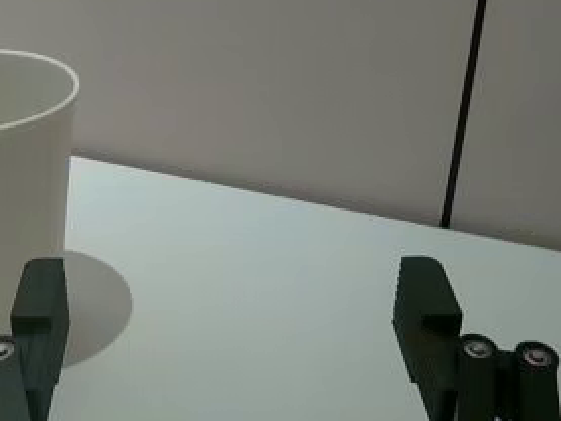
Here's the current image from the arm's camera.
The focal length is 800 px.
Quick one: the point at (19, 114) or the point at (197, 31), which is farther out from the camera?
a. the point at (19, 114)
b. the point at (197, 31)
b
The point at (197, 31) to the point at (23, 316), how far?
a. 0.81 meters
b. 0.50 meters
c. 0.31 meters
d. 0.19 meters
c
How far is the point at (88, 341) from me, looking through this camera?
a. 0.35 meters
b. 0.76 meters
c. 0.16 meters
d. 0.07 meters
a
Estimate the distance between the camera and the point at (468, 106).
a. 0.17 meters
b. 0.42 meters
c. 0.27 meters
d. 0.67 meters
b
